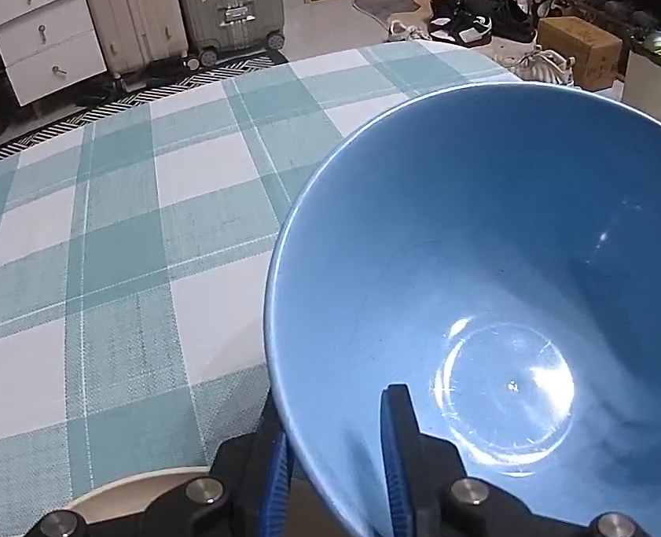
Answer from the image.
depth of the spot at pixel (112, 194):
407 millimeters
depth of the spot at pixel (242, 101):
503 millimeters
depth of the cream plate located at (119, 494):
177 millimeters
